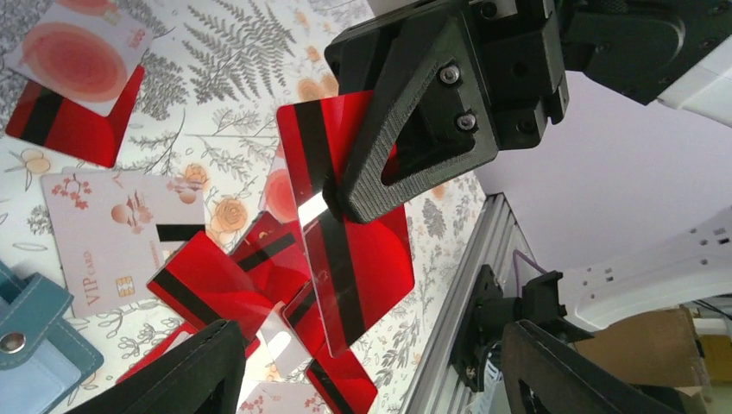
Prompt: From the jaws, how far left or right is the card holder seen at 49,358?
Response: It's 0.17 m to the left.

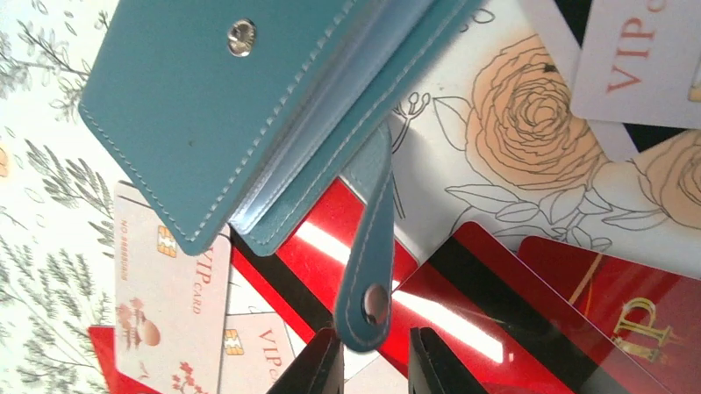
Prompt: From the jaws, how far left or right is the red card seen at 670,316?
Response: It's 0.07 m to the right.

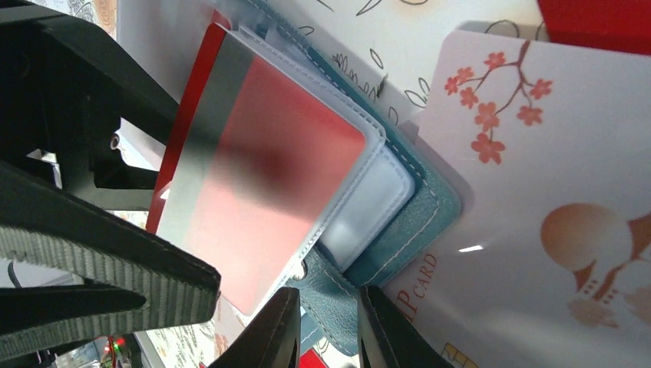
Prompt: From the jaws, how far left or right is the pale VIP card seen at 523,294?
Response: It's 0.04 m to the right.

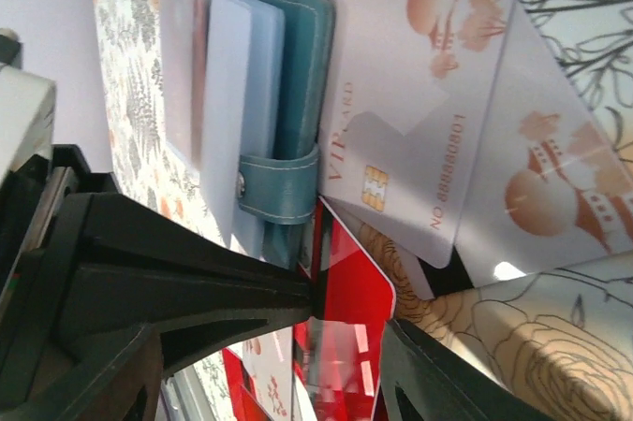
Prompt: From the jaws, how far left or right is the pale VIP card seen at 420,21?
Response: It's 0.03 m to the right.

